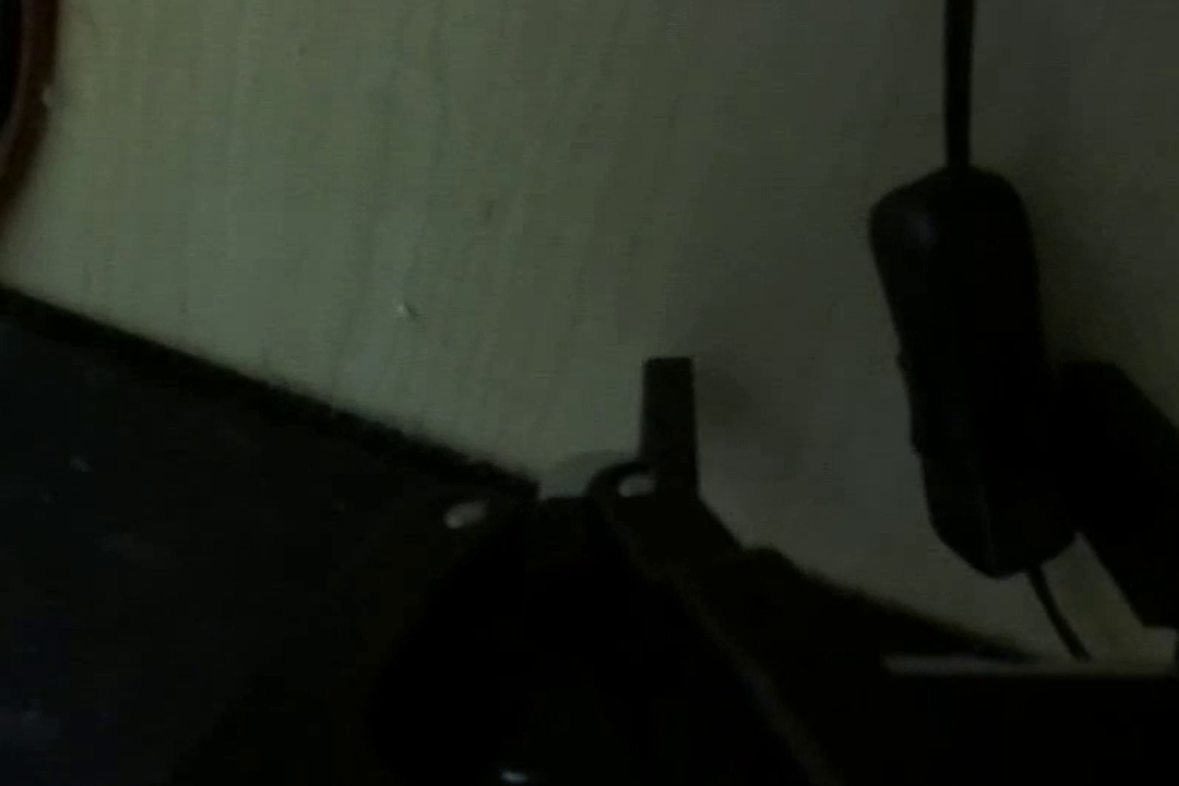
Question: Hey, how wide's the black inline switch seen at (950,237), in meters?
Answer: 0.020 m

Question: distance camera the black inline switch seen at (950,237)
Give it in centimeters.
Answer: 14.6 cm

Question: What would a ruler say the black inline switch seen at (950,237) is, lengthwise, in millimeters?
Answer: 60 mm

